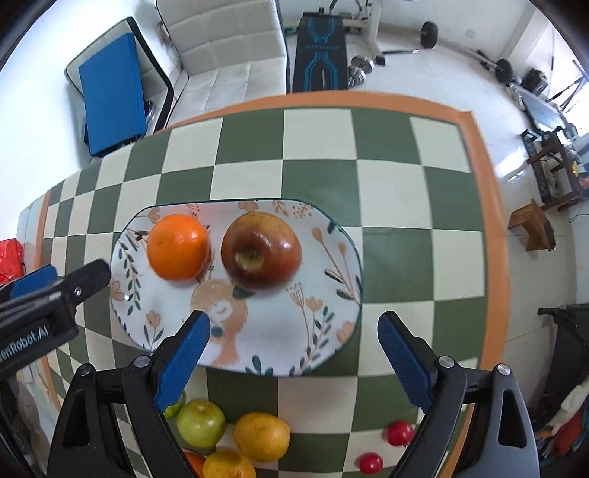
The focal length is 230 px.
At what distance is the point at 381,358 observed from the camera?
199mm

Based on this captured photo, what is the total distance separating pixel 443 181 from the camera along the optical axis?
0.226 meters

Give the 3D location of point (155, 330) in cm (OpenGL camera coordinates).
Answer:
(-15.8, -10.2, -21.0)

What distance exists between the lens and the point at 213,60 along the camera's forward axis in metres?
0.653

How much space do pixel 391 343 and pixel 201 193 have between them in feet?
0.790

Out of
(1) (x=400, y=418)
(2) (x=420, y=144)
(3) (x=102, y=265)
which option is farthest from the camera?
(2) (x=420, y=144)

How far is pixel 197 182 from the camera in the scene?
0.251 m

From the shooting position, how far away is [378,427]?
182 millimetres

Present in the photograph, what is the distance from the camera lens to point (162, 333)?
8.21 inches

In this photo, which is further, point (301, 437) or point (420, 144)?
point (420, 144)

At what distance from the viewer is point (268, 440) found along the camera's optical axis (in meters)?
0.149

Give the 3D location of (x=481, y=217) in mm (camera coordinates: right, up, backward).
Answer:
(230, 30, -214)

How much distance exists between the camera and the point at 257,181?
244 millimetres

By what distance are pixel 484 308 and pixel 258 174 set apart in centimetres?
31.0

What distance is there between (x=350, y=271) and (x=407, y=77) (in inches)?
64.67

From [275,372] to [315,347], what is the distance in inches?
1.71

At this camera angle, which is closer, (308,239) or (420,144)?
(308,239)
